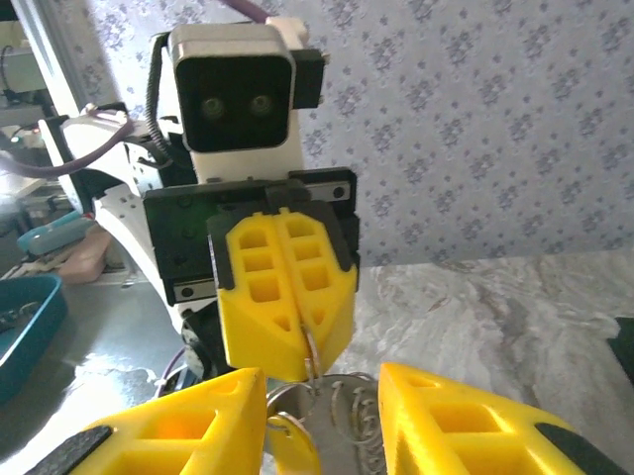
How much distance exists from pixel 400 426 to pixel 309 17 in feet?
1.996

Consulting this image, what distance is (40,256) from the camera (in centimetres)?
82.1

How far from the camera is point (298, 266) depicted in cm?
14.1

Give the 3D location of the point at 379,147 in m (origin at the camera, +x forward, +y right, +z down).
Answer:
(0.664, 0.106, -0.155)

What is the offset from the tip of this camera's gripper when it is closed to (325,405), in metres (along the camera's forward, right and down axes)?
(0.025, 0.001, 0.016)

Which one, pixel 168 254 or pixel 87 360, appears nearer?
pixel 168 254

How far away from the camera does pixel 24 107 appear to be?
28.88 inches

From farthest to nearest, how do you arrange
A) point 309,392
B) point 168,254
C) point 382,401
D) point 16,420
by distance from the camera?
point 16,420
point 168,254
point 309,392
point 382,401

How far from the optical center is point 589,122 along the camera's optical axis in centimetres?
64.3

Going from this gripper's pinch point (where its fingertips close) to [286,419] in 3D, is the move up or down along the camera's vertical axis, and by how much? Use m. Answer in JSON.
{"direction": "down", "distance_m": 0.018}

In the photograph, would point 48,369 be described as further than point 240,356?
Yes

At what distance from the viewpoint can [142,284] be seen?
0.734 metres

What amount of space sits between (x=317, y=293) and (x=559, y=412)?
460 mm

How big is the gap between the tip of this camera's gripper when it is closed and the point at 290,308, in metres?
0.040

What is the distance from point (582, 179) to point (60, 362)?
0.926 metres

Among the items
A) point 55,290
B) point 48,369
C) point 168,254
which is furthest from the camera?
point 55,290

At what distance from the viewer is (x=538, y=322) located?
0.569 metres

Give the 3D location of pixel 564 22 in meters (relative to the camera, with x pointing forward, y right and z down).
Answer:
(0.567, 0.364, -0.320)

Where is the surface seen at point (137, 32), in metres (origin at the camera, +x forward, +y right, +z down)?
(0.575, -0.272, -0.309)

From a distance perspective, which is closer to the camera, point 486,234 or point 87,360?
point 87,360

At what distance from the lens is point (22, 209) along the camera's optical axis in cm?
111.0

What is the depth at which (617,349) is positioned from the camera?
506 mm

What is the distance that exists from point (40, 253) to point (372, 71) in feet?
2.532

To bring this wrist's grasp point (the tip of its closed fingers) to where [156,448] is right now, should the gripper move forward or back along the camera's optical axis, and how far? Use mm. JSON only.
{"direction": "back", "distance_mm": 34}

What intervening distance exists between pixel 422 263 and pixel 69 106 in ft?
2.123

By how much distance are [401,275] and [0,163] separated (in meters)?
0.593

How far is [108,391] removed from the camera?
526mm
